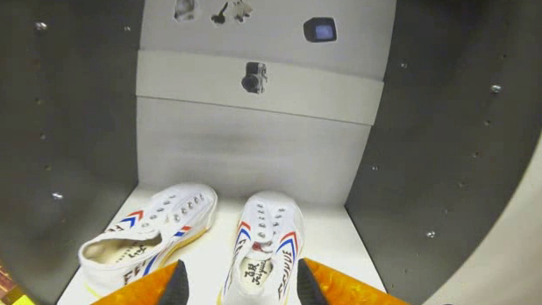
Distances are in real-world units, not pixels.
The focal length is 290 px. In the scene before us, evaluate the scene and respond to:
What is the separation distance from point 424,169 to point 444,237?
0.084m

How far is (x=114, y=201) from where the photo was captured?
0.328 meters

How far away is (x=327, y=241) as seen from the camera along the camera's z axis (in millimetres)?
366

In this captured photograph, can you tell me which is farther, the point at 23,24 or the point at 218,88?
the point at 218,88

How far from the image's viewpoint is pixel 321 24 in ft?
1.086

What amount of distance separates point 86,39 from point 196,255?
28.6 centimetres

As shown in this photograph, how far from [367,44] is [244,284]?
35.1 cm

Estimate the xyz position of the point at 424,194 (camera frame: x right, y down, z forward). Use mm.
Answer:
(152, 47, 251)

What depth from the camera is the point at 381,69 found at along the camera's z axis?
1.171ft

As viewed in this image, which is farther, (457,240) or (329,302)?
(457,240)

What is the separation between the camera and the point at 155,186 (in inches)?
16.34

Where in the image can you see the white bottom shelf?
[329, 236]

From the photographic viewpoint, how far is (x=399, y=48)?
31.9cm

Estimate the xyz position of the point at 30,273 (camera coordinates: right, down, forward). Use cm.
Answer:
(-19.2, 11.7, 15.1)

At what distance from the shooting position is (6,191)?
0.435ft

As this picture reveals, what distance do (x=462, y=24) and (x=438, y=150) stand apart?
13.9 centimetres

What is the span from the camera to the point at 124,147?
13.50 inches

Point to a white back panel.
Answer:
[254, 148]
